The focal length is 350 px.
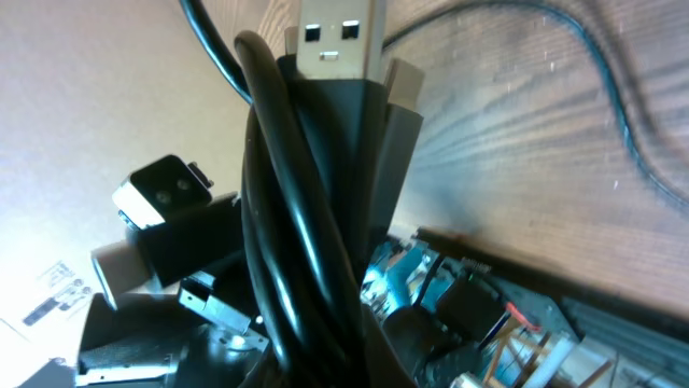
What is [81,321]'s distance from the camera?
0.745m

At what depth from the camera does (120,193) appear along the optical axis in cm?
20.9

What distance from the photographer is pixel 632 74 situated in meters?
0.157

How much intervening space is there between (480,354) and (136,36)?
0.856 m

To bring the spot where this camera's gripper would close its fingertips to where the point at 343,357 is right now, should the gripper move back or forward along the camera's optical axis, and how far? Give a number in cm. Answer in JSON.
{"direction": "back", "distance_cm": 2.5}

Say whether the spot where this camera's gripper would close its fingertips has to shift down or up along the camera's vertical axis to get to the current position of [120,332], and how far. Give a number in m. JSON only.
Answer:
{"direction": "down", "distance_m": 0.054}

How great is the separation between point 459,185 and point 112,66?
753 millimetres

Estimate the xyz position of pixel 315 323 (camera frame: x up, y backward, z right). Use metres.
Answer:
(-0.026, -0.069, -0.005)

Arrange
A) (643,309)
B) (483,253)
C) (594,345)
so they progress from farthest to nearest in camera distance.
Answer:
(483,253), (594,345), (643,309)

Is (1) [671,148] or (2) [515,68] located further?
(2) [515,68]

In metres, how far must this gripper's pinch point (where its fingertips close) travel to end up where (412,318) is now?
0.309

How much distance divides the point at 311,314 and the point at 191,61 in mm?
843

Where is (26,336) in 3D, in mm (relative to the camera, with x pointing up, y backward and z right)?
(-298, -714, -649)

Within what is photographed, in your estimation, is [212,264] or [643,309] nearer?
[212,264]

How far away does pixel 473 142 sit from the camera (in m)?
0.282

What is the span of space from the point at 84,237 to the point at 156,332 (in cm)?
66.0

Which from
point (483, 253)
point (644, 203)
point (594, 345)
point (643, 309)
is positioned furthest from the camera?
point (483, 253)

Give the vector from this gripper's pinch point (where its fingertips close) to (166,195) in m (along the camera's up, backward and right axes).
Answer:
(0.033, -0.116, -0.106)

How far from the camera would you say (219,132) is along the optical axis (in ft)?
2.661

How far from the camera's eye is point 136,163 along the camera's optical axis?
0.757 metres

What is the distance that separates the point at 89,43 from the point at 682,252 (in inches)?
37.01

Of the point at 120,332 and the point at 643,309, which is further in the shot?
the point at 643,309

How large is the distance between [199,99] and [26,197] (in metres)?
0.392

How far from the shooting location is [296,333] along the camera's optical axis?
68 millimetres

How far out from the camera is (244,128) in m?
0.830

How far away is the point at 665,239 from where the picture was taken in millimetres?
206

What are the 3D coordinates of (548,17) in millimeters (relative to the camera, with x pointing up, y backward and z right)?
(84, -167, 100)
